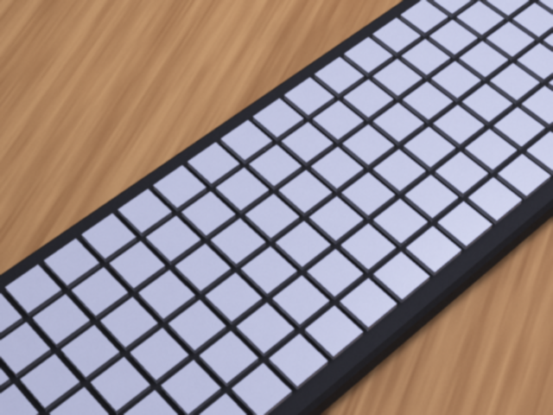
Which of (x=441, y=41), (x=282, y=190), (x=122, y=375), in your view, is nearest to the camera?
(x=122, y=375)

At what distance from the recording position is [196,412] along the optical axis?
0.423m

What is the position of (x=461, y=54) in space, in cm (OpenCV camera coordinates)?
(8.7, -7.2, 53.0)

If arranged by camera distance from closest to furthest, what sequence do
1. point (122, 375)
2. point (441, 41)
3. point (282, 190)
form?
point (122, 375) → point (282, 190) → point (441, 41)

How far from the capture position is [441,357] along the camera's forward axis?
0.453m

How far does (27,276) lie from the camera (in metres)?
0.455

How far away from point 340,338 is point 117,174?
0.135m

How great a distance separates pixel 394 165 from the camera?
48.8cm

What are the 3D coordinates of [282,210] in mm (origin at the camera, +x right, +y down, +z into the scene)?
(3, 1, 474)

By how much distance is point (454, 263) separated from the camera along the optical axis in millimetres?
462

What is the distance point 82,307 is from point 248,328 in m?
0.068

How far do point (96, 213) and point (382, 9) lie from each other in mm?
189

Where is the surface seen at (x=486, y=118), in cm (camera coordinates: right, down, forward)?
(9.4, -4.0, 50.4)

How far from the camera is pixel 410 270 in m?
0.457

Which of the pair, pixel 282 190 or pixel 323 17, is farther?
pixel 323 17

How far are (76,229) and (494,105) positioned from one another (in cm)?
19.4

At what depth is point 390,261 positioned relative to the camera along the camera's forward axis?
0.459 meters

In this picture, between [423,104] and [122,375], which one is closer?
[122,375]

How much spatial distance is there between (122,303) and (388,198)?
0.394 ft

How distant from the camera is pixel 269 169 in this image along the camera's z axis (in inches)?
19.16

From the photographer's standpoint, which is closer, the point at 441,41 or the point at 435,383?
the point at 435,383

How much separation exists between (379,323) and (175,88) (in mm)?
163

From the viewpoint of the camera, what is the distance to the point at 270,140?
0.496 m
